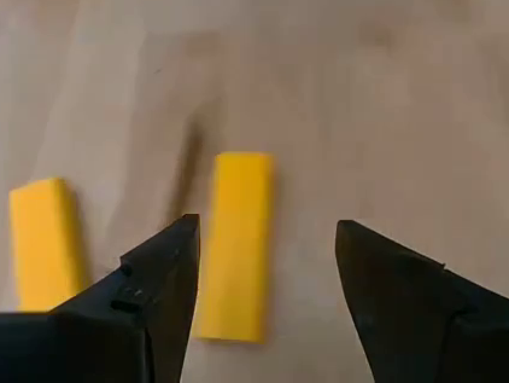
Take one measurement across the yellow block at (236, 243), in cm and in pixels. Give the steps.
Physical span ≈ 7.6 cm
Opposite edges: (229, 340), (243, 152)
Apparent span = √((243 - 229)² + (340 - 152)²) = 189 px
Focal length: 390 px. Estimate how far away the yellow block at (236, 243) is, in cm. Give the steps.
Distance from the camera = focal length × physical span / apparent span = 390 × 7.6 / 189 = 15.7 cm
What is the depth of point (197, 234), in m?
0.094
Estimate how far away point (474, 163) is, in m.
0.176
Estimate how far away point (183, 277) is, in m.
0.081
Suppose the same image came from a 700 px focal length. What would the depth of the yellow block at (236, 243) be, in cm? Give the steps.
Distance from the camera = focal length × physical span / apparent span = 700 × 7.6 / 189 = 28.1 cm
